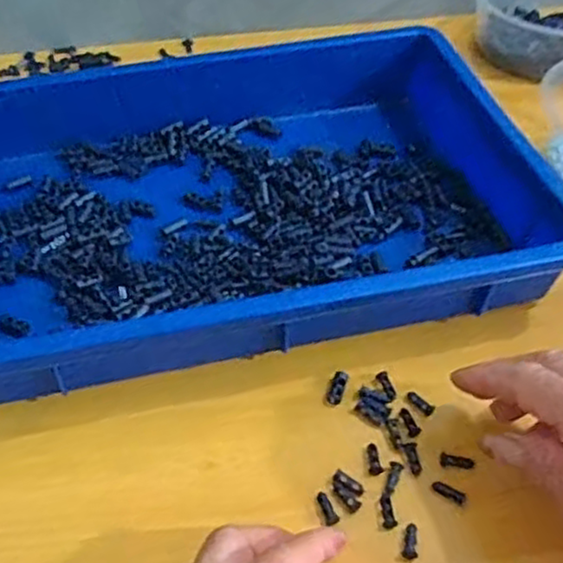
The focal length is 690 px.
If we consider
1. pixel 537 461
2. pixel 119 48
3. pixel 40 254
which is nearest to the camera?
pixel 537 461

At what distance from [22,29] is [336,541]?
514mm

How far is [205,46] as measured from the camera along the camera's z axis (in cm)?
63.6

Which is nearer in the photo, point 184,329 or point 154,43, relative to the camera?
point 184,329

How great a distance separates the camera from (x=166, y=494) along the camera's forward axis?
0.35 m

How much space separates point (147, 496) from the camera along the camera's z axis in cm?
34.7

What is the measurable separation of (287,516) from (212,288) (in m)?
0.15

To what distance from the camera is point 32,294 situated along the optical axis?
0.41m

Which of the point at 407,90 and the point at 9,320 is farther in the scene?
the point at 407,90

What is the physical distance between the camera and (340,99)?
1.770ft

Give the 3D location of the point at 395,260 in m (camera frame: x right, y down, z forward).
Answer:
(0.072, -0.013, 0.447)

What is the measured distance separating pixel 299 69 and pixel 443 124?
116 millimetres

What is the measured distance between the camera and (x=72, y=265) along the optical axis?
42.9 cm

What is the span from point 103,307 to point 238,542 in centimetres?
17.3

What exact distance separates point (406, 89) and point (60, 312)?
302 millimetres

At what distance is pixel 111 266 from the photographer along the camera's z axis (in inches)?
16.93

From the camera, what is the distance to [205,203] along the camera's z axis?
18.71 inches

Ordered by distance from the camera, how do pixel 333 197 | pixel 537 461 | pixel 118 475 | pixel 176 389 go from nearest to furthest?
pixel 537 461, pixel 118 475, pixel 176 389, pixel 333 197

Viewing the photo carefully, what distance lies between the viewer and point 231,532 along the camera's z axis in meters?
0.30

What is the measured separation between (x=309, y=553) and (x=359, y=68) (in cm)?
36.8

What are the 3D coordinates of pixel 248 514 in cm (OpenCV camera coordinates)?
(-1.7, 11.6, 34.2)

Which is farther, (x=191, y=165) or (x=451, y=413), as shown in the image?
(x=191, y=165)

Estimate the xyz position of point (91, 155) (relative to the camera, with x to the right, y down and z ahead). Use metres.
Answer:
(-0.141, -0.093, 0.505)
